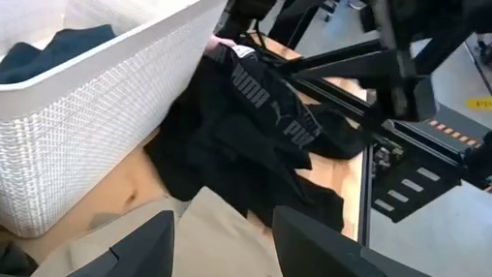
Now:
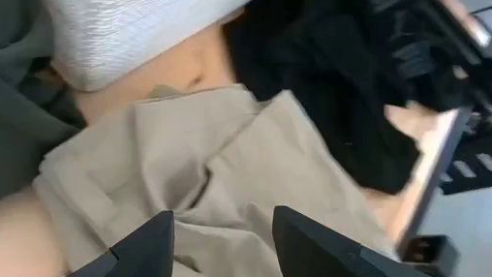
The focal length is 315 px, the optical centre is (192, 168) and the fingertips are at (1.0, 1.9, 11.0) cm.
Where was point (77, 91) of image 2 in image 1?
[26, 240]
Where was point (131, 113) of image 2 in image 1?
[68, 250]
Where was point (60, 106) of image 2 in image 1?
[7, 261]
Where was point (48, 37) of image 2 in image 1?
out of view
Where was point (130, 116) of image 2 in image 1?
[67, 253]
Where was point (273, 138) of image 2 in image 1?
[200, 230]
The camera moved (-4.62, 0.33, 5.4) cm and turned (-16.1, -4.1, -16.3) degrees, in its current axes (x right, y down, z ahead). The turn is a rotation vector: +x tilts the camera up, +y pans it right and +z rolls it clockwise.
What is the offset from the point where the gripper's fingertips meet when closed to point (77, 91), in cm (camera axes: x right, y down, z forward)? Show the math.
Same point in image 1: (26, 240)
Lens distortion: small, but there's too little parallax to triangulate reliably
Estimated depth ≈ 29.8 cm
Right of the camera = (x - centre x) · depth / focal length = (77 - 192) · 29.8 / 315 = -10.9 cm
Down from the camera = (y - centre y) · depth / focal length = (91 - 168) · 29.8 / 315 = -7.3 cm
From the fingertips = (right, down, depth) - fingertips = (-10.9, -7.3, 29.8) - (1.0, 1.9, 11.0) = (-11.9, -9.2, 18.8) cm
Between the fingers? no
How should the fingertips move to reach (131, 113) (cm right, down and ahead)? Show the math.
Same point in image 1: (68, 250)
Lens distortion: small
With the camera's turn undone = (68, 250) rotated by (16.1, 4.1, 16.3) degrees = (90, 127)
Shift in x = 90 - 131 = -41 px
Pixels from centre = 90 - 192 = -102 px
Depth = (focal length · move right - pixels from centre · move ahead) / shift = (315 · (-4.62) - (-102) · 5.4) / (-41) = (-1455.3 - (-550.8)) / (-41) = -904.5 / (-41) = 22.1 cm
Right of the camera = (x - centre x) · depth / focal length = (131 - 192) · 22.1 / 315 = -4.3 cm
Down from the camera = (y - centre y) · depth / focal length = (113 - 168) · 22.1 / 315 = -3.9 cm
From the fingertips = (right, down, depth) - fingertips = (-4.3, -3.9, 22.1) - (1.0, 1.9, 11.0) = (-5.3, -5.8, 11.1) cm
Between the fingers? no
